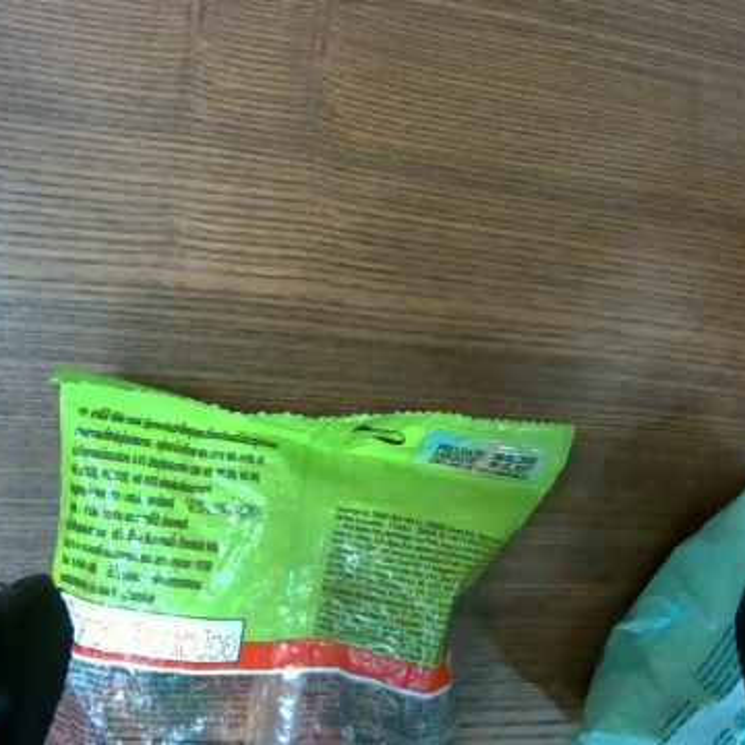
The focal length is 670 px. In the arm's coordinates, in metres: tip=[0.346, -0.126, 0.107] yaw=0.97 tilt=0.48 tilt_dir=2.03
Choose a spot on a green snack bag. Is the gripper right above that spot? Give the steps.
Green snack bag: at (278, 539)
Spot straight below the gripper: (321, 484)
Gap right in the picture ≈ -0.012 m
Gap up in the picture ≈ -0.013 m
Picture right, in the arm's axes = (cos(yaw), sin(yaw)) = (cos(0.97), sin(0.97)) = (0.565, 0.825)
Picture up, in the arm's axes = (-sin(yaw), cos(yaw)) = (-0.825, 0.565)
Move = gap right · picture right + gap up · picture up = -0.012 · (0.565, 0.825) + (-0.013) · (-0.825, 0.565) = (0.004, -0.017) m
New position = tip + move = (0.346, -0.126) + (0.004, -0.017) = (0.350, -0.143) m
Length of the move = √(0.004² + (-0.017)²) = 0.017 m
Lined up (within 0.02 m)? 0.017 < 0.02, so yes
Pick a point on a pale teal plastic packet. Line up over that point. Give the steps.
Pale teal plastic packet: at (665, 692)
Spot straight below the gripper: (321, 484)
Gap right in the picture ≈ 0.110 m
Gap up in the picture ≈ -0.072 m
Picture right, in the arm's axes = (cos(yaw), sin(yaw)) = (cos(0.97), sin(0.97)) = (0.565, 0.825)
Picture up, in the arm's axes = (-sin(yaw), cos(yaw)) = (-0.825, 0.565)
Move = gap right · picture right + gap up · picture up = 0.110 · (0.565, 0.825) + (-0.072) · (-0.825, 0.565) = (0.122, 0.050) m
New position = tip + move = (0.346, -0.126) + (0.122, 0.050) = (0.468, -0.076) m
Length of the move = √(0.122² + 0.050²) = 0.132 m
Already lined up (within 0.02 m)? 0.132 ≥ 0.02, so no
